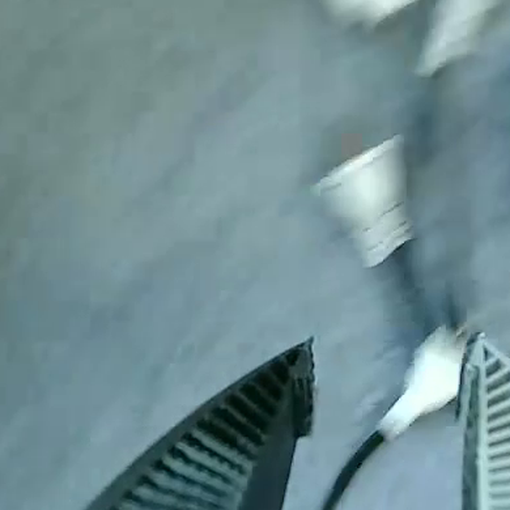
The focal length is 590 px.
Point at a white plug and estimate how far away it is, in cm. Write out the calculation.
Location: (426, 382)
Opposite edges: (408, 427), (457, 330)
Size in the image = √((457 − 408)² + (427 − 330)²) = 109 px
Real size ≈ 4.8 cm
Distance = focal length × real size / size in the image = 590 × 4.8 / 109 = 26.0 cm
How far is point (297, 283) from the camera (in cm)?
26.2
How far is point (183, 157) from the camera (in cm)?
26.6
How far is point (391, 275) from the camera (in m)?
0.252
